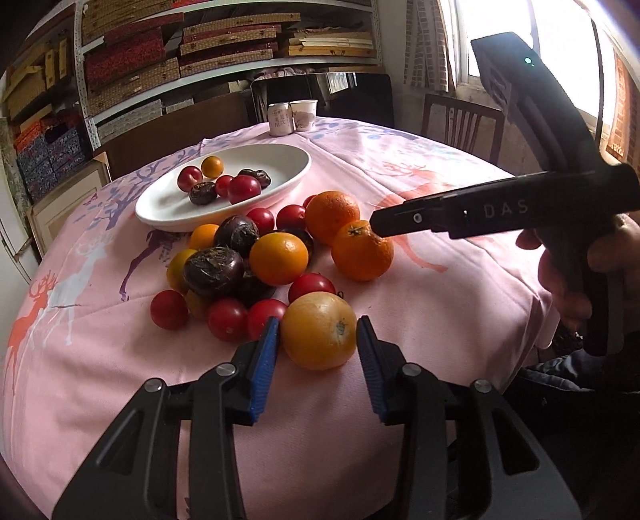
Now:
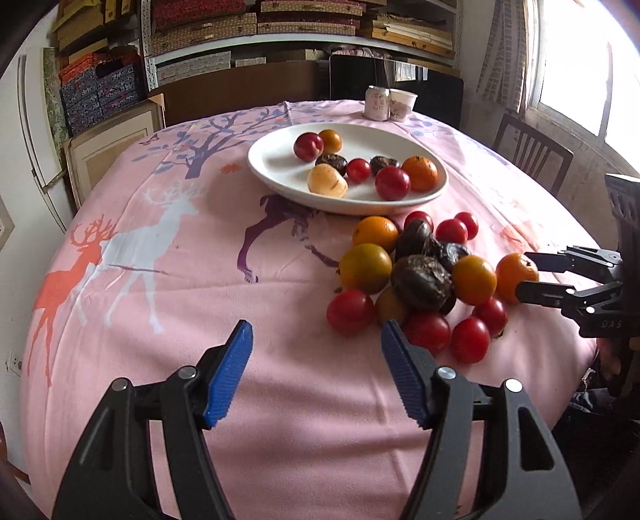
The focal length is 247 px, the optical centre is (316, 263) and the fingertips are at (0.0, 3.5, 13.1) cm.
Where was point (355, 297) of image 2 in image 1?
[164, 296]
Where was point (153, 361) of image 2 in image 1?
[63, 364]
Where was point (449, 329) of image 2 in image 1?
[243, 312]
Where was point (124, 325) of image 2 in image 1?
[52, 344]
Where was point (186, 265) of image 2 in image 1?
[92, 297]
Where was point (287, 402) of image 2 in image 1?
[124, 385]
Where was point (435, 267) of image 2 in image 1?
[219, 254]
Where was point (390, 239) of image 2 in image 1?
[209, 240]
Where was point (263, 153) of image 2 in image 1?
[154, 196]
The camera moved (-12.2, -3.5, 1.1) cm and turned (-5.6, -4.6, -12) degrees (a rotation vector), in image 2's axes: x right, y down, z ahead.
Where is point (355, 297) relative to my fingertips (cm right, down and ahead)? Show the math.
Same point in image 1: (164, 296)
Lens distortion: too large to triangulate
Depth ≈ 15.0 cm
Right of the camera = (x - centre x) · depth / focal length = (355 - 316) · 15.0 / 247 = 2.4 cm
Down from the camera = (y - centre y) · depth / focal length = (297 - 263) · 15.0 / 247 = 2.1 cm
Offset = (right, down, depth) - fingertips = (2.4, 2.1, 15.0) - (0.0, 3.5, 13.1) = (2.4, -1.4, 1.9) cm
Would closing now pinch that exact spot? no
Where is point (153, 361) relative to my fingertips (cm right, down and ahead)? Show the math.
Same point in image 1: (63, 364)
Lens distortion: too large to triangulate
Depth ≈ 13.0 cm
Right of the camera ≈ -11.0 cm
Down from the camera ≈ 6.6 cm
Offset = (right, down, depth) - fingertips = (-11.0, 6.6, 13.0) - (0.0, 3.5, 13.1) = (-11.0, 3.1, -0.1) cm
Would closing now pinch that exact spot? no
